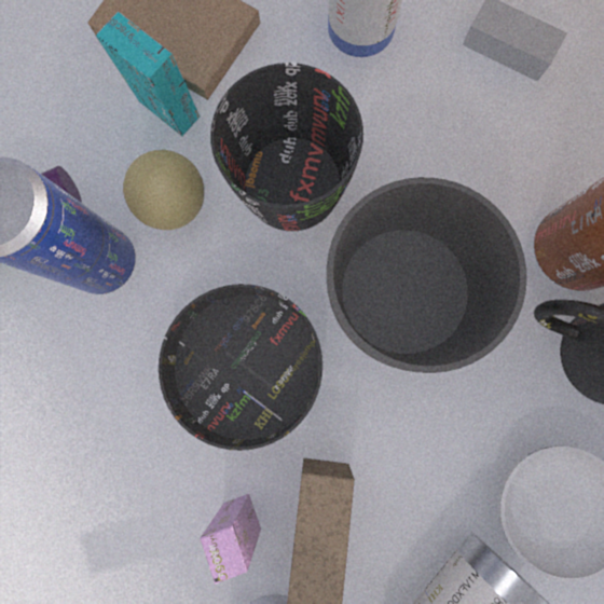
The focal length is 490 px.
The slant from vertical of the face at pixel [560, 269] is 0 degrees.
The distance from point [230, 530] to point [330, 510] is 6.2 centimetres.
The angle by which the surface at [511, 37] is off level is 0 degrees.
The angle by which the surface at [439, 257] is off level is 0 degrees.
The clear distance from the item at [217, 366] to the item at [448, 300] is 1.7 centimetres.
